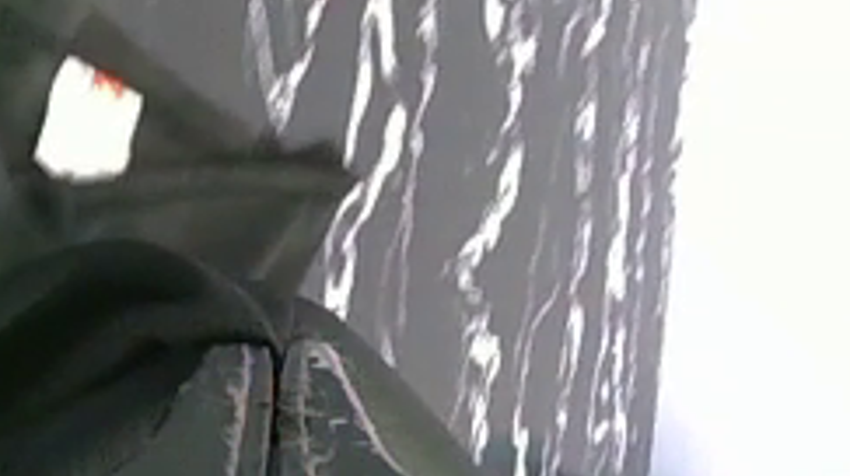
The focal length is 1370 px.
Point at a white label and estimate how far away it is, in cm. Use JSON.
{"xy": [92, 113], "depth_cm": 31.2}
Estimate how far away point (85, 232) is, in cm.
31.3
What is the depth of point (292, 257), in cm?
40.0
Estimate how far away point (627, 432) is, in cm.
71.6
